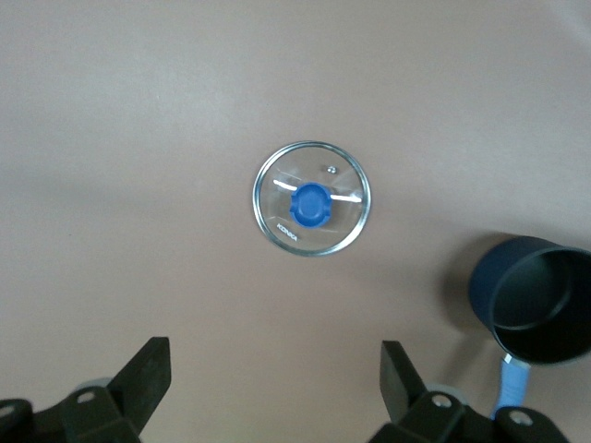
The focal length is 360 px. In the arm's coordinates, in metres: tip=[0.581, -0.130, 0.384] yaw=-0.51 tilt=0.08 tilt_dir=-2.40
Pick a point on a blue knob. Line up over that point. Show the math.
Blue knob: at (310, 198)
Where the gripper would land: (298, 224)
Gap right in the picture ≈ 0.019 m
Gap up in the picture ≈ 0.044 m
Picture right, in the arm's axes = (cos(yaw), sin(yaw)) = (cos(-0.51), sin(-0.51)) = (0.873, -0.488)
Picture up, in the arm's axes = (-sin(yaw), cos(yaw)) = (0.488, 0.873)
Move = gap right × picture right + gap up × picture up = 0.019 × (0.873, -0.488) + 0.044 × (0.488, 0.873) = (0.038, 0.029) m
Target = tip + move = (0.581, -0.130) + (0.038, 0.029) = (0.619, -0.101) m
Length of the move = √(0.038² + 0.029²) = 0.048 m
Already lined up (within 0.02 m)? 0.048 ≥ 0.02, so no
